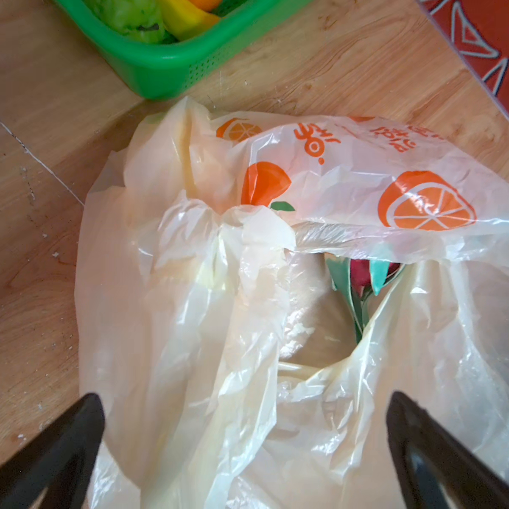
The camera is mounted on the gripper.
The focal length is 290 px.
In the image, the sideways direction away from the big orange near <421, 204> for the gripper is left.
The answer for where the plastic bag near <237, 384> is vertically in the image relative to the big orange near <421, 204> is down.
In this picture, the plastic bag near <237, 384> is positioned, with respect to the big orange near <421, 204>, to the left.
